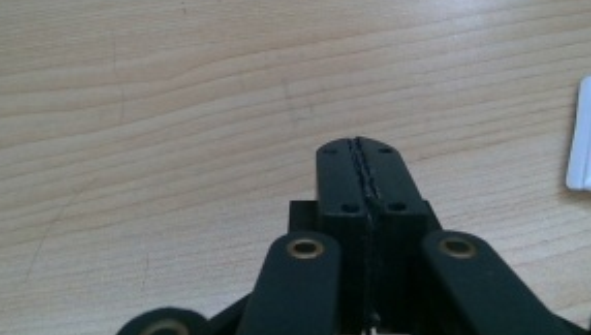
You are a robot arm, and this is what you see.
Question: What's the as-the-crow-flies distance from the spot at pixel 58,234 to the spot at pixel 548,168, in inches? Reply in plain English.
Answer: Roughly 7.5 in.

Question: What is the depth value of the spot at pixel 58,234, in inches? Reply in plain English.
Answer: Roughly 6.6 in from the viewpoint.

Question: From this vantage point, how far off is the spot at pixel 548,168, in inches? Reply in plain English.
Answer: Roughly 7.0 in from the viewpoint.

